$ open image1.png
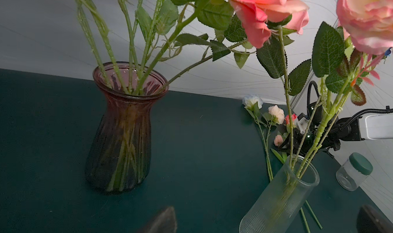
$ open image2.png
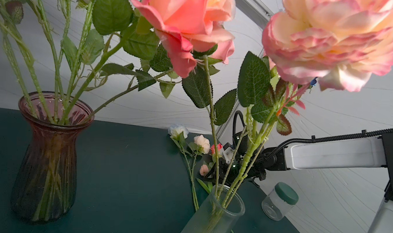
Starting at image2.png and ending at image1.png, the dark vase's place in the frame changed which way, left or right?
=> right
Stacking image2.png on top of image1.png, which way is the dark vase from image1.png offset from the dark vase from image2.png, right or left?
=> right
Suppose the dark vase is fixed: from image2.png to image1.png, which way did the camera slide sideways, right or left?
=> left
